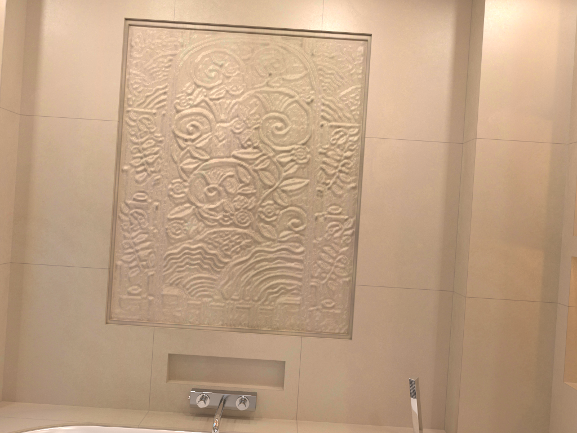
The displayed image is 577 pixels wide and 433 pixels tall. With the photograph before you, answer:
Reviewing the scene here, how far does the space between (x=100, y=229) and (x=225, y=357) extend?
30.4 inches

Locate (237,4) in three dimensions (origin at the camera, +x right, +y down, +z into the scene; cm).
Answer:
(-22, -91, 216)

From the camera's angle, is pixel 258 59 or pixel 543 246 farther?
pixel 258 59

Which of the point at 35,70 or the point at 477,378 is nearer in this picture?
the point at 477,378

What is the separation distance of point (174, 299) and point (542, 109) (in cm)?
172

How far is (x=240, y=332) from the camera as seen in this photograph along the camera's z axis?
2166 millimetres

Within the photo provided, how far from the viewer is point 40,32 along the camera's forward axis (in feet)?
7.08

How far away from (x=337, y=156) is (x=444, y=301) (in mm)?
781

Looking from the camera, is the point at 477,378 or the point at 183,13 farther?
the point at 183,13

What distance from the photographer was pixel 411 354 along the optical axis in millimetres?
2160

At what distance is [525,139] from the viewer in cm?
201

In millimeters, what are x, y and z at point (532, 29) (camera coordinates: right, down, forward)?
(979, -750, 2006)

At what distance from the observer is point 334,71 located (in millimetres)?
2182

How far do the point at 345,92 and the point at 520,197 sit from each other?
2.79 ft

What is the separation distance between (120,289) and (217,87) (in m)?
0.98

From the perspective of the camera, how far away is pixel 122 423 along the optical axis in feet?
6.61

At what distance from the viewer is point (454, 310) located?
2.13 m

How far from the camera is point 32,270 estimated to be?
216 cm

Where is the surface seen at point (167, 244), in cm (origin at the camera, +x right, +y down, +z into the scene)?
(-53, 12, 219)

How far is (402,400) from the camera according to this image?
2160 millimetres

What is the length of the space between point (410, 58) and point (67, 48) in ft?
4.85
